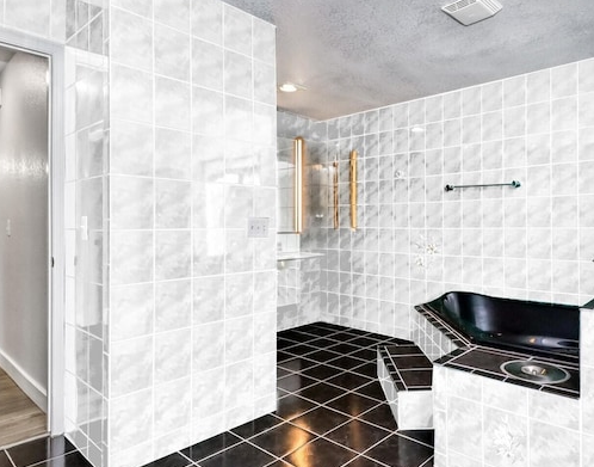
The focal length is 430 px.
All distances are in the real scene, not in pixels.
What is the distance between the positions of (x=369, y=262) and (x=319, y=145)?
1448 millimetres

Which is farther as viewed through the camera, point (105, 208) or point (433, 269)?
point (433, 269)

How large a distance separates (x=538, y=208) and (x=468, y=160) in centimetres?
70

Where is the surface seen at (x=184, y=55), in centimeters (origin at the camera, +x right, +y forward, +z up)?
(-57, 212, 89)

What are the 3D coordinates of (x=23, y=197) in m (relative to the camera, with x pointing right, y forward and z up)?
(-1.94, 2.99, 0.25)

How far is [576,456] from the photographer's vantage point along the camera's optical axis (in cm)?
164

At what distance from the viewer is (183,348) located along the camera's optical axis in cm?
212

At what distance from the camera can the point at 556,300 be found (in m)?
3.23

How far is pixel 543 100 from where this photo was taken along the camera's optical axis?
3277 mm

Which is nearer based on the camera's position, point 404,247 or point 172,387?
point 172,387

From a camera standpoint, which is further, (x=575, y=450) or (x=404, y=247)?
(x=404, y=247)

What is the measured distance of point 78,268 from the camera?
2.14m

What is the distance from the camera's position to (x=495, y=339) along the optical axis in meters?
3.36

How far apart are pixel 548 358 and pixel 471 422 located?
0.67 m

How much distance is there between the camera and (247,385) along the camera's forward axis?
244cm

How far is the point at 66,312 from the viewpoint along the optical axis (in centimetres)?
221

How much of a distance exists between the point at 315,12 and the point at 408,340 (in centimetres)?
297

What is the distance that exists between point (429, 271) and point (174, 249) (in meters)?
2.63

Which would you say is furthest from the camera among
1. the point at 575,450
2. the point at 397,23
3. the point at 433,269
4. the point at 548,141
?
the point at 433,269

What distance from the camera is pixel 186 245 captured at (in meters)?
2.14

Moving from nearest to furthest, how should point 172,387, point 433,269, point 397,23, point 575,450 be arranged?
point 575,450 → point 172,387 → point 397,23 → point 433,269

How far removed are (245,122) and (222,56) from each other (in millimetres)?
364

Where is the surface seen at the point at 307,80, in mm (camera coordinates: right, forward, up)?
(82, 3479, 1249)
